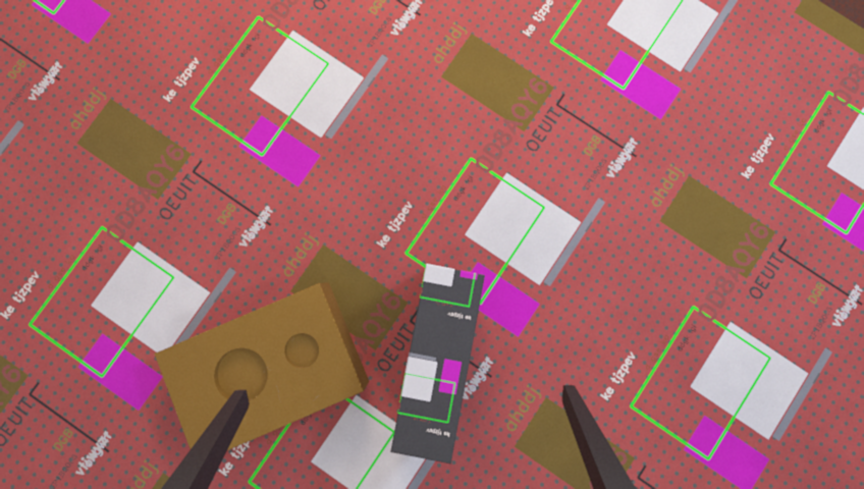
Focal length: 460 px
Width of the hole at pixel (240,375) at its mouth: 0.041 meters
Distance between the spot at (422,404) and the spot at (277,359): 0.129 meters
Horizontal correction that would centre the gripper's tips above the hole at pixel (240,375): 0.142 meters
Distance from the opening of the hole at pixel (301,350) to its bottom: 0.005 meters
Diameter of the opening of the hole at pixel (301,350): 0.027 meters
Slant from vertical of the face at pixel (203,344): 90°
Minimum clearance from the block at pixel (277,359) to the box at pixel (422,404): 0.030 meters
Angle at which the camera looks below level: 86°
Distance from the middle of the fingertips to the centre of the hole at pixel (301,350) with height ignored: 0.093 meters
